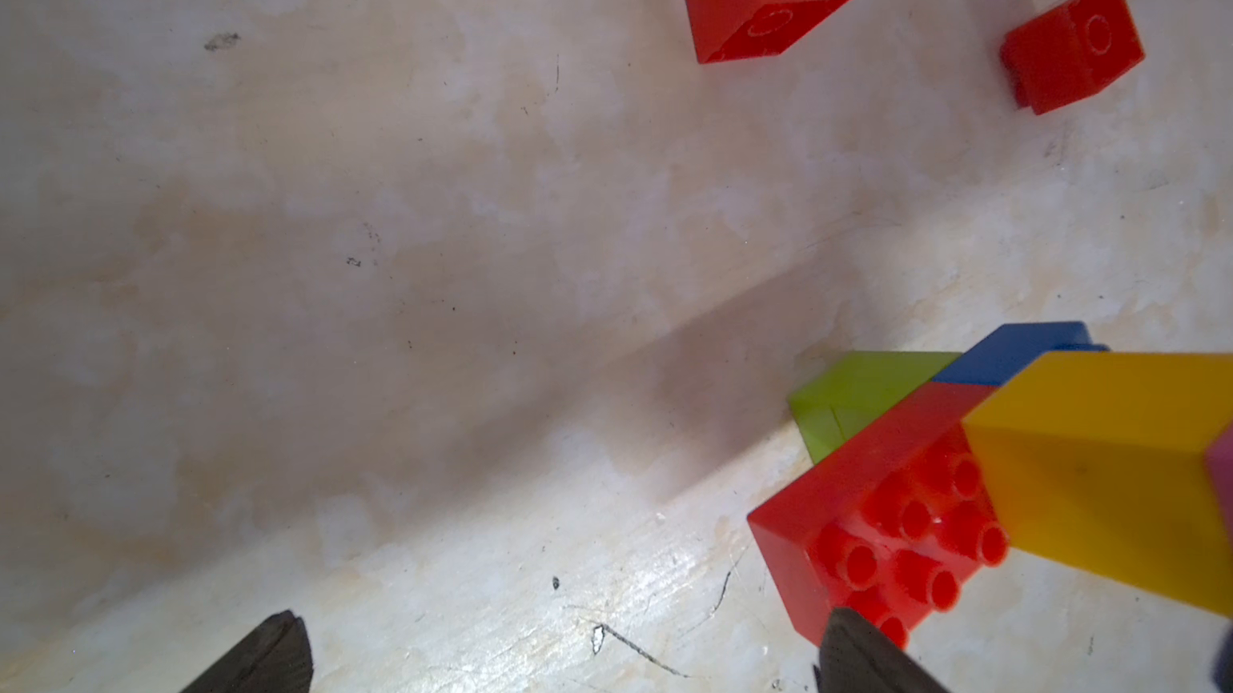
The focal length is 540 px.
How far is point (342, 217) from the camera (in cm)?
13.9
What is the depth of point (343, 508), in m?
0.139
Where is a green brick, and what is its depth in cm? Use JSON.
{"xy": [866, 380], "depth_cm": 16.5}
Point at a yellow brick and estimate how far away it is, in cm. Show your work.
Location: (1090, 437)
Edge pixels: (1098, 573), (1134, 354)
Size in the image = √((1134 − 1098)² + (573 − 354)²) = 222 px
Actual size ≈ 4.3 cm
Depth = focal length × actual size ÷ size in the image = 540 × 4.3 ÷ 222 = 10.5 cm
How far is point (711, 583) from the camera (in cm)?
16.8
